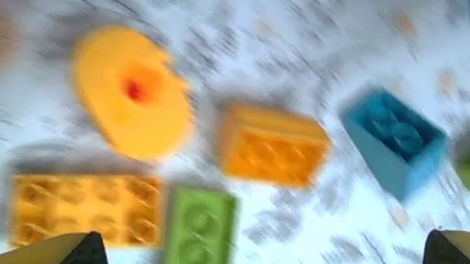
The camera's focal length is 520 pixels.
1. If the small blue brick at <395, 139> were in the middle of the frame, which direction, right or left, would the camera turn to put the flat orange brick at <86, 207> there instead?
left
2. If the frame were rotated by two half-turns, where would the small blue brick at <395, 139> sit relative to the green brick at <194, 255>, left or right?
right
3. Tap the flat orange brick at <86, 207> on its side nearest the green brick at <194, 255>. Does it scoot left or right as the camera sees it?
left
